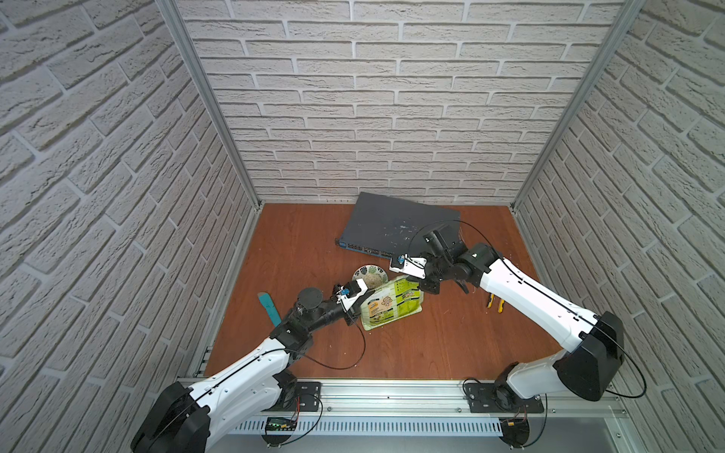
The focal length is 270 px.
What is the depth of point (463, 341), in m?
0.858
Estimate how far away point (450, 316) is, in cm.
90.9
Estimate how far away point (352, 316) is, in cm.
67.3
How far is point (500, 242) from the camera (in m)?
1.111
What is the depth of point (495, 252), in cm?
55.4
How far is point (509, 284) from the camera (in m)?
0.502
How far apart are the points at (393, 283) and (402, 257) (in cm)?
14.7
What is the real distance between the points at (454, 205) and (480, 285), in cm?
75.0
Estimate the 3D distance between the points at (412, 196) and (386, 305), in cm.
60.3
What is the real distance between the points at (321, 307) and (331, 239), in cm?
51.4
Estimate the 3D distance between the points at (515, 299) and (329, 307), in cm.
41.2
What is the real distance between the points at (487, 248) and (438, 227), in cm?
11.1
